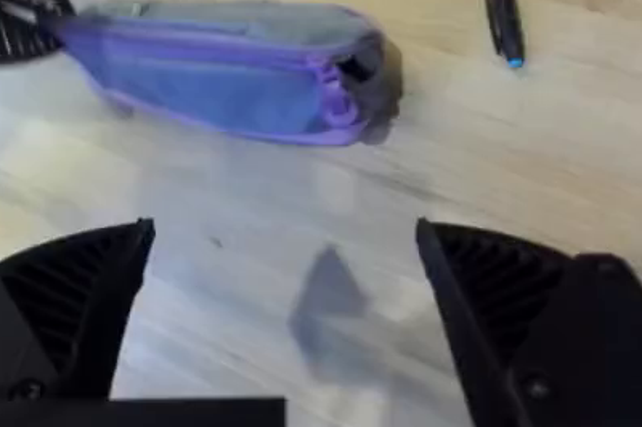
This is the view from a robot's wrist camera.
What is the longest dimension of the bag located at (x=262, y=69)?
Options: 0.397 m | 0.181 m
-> 0.181 m
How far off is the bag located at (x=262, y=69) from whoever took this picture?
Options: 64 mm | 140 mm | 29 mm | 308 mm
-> 308 mm
